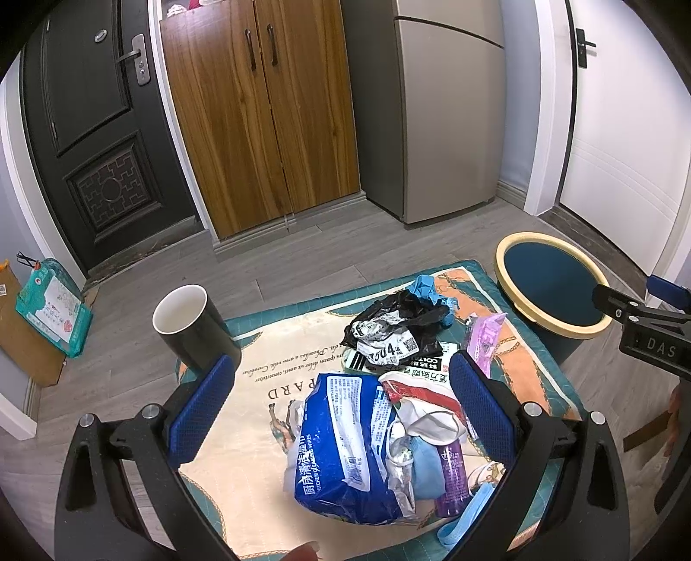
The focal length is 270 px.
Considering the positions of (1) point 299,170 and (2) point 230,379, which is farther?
(1) point 299,170

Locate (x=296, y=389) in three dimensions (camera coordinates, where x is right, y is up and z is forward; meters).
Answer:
(-0.057, -0.132, 0.307)

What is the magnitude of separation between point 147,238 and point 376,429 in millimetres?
1501

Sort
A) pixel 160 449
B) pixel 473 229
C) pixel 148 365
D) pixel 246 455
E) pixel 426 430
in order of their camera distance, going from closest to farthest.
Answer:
pixel 160 449, pixel 426 430, pixel 246 455, pixel 148 365, pixel 473 229

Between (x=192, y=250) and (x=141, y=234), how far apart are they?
1.504 ft

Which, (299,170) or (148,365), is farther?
(299,170)

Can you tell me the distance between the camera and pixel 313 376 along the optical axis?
32.0 centimetres

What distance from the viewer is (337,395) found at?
224 millimetres

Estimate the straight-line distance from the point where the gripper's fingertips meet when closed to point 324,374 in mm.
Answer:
136

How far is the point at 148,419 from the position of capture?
0.057 m

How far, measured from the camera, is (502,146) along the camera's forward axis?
0.903 meters

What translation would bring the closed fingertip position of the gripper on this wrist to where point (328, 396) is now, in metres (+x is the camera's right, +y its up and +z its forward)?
(-0.012, -0.067, 0.093)

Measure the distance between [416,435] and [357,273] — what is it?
0.627 meters

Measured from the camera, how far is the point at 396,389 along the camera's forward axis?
23.0cm

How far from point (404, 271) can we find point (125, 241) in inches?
56.93

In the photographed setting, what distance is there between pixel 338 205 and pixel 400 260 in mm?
379

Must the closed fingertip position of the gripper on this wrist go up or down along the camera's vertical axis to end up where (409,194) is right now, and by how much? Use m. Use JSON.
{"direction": "up", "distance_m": 0.335}

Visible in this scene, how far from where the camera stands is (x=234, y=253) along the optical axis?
0.959 m

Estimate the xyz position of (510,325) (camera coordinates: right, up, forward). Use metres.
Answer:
(0.242, -0.061, 0.324)

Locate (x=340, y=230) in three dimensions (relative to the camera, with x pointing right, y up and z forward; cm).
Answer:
(-0.5, 20.2, 100.4)

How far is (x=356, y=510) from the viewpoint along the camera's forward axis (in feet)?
0.478

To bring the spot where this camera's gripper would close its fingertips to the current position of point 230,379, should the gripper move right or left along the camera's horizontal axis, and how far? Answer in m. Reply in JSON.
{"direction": "left", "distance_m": 0.047}

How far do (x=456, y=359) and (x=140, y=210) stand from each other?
5.067 ft

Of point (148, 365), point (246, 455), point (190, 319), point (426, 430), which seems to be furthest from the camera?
point (148, 365)

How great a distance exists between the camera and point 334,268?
0.842 m

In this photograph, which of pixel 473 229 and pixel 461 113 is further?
pixel 473 229

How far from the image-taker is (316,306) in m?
0.399
